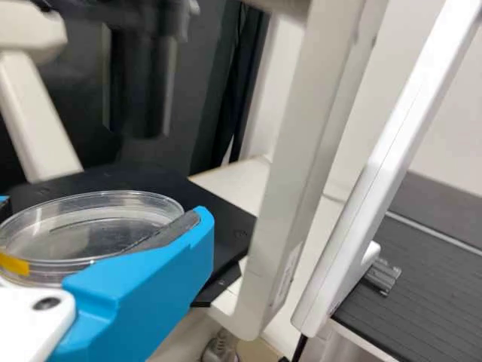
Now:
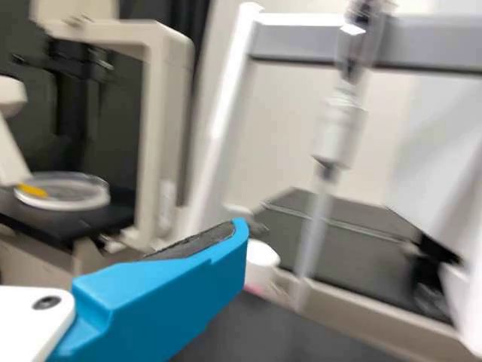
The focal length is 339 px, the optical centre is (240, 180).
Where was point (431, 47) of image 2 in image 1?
out of view
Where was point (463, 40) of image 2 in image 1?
out of view
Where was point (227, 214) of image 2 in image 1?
[358, 269]
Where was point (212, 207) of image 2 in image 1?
[351, 274]
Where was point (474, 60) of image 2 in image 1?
out of view
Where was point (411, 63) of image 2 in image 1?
out of view
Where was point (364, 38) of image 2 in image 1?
out of view
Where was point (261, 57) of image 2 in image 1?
out of view
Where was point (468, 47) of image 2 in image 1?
out of view
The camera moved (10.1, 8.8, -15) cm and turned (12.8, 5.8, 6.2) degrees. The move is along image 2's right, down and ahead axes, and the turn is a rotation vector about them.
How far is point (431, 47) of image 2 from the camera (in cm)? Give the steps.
In image 1: out of view, so can't triangulate
Depth ~ 31.0 cm
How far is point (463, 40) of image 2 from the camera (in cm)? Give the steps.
In image 1: out of view, so can't triangulate
Depth ~ 30.0 cm
